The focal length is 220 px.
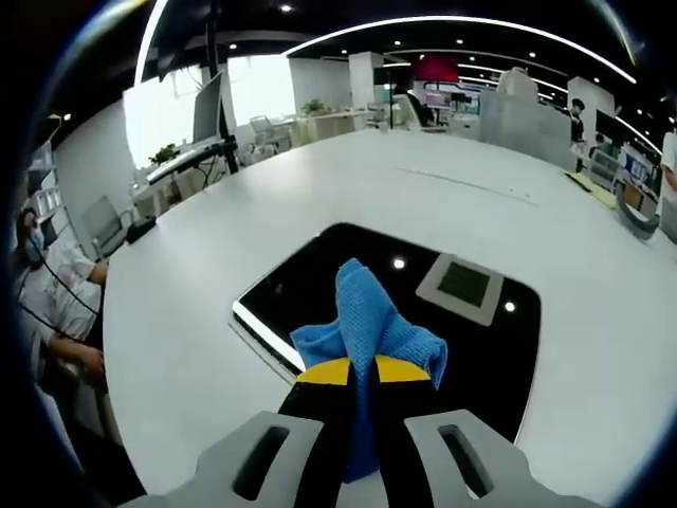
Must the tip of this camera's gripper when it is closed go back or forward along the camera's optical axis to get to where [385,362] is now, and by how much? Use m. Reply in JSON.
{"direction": "back", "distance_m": 0.031}

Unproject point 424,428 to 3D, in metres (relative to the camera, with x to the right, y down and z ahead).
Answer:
(0.022, 0.051, 0.050)

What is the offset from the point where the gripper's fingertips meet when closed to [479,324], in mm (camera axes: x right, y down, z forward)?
(80, -9, 10)

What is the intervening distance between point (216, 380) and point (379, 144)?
2.328 feet

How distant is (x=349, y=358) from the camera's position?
0.107 meters

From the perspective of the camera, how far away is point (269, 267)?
21.5 centimetres

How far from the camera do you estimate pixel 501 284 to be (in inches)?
6.41

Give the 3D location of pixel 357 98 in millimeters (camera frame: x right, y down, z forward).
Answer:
(108, -4367, 4911)

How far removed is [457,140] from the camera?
0.729 m

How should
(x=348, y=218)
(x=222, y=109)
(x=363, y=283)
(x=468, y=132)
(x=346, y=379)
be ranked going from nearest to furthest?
(x=346, y=379)
(x=363, y=283)
(x=348, y=218)
(x=222, y=109)
(x=468, y=132)

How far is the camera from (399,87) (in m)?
1.634

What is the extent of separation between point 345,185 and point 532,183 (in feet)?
1.418

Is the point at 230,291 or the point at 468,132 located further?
the point at 468,132

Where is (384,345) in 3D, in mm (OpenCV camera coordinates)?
(17, 47, 115)

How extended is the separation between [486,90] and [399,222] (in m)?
0.971

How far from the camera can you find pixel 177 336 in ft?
0.495

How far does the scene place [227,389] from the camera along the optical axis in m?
0.118

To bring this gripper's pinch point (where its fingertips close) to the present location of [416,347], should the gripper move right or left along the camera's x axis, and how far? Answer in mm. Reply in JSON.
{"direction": "right", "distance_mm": 22}

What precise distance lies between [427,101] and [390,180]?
109.65 inches

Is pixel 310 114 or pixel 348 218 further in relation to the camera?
pixel 310 114

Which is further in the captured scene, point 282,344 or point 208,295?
point 208,295

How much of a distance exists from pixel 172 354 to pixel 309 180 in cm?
36.7

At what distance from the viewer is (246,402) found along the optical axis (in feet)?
0.366

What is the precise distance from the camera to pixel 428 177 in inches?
14.86

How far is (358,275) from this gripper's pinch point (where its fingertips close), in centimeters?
4.9

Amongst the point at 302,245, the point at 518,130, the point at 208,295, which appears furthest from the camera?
the point at 518,130

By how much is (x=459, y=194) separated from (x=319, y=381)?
33.3 centimetres
